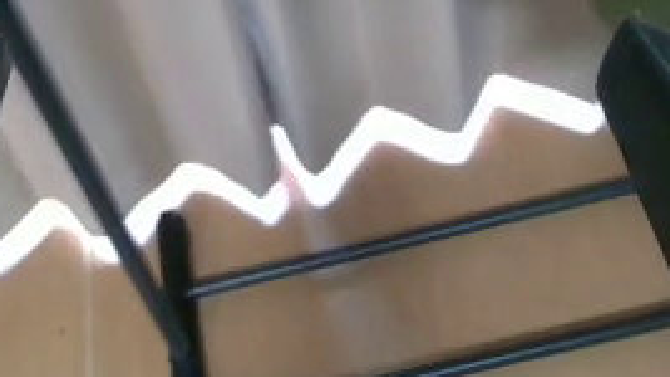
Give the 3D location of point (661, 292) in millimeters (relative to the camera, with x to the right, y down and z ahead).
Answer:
(343, 107, 937)

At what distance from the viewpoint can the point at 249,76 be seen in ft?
2.931

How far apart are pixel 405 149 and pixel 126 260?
44.4 cm

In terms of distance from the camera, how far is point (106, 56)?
2.854ft

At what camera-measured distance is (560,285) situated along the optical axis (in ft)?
3.114

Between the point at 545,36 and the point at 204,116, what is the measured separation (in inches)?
16.11

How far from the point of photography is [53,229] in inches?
41.96

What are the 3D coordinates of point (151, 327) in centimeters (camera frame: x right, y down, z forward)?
(-21.9, 16.2, 97.5)

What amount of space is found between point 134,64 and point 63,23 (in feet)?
0.372

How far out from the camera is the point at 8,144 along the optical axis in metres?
0.971

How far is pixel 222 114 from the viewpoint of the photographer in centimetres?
94.9

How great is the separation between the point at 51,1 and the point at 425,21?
397 millimetres

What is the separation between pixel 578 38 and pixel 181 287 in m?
0.547

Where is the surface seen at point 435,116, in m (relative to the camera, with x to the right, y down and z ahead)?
(0.120, -0.091, 1.032)

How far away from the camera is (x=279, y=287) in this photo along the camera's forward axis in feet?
3.224

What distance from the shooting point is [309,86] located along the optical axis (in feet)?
3.075

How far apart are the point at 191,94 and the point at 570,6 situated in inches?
17.13

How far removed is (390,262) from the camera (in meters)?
0.986
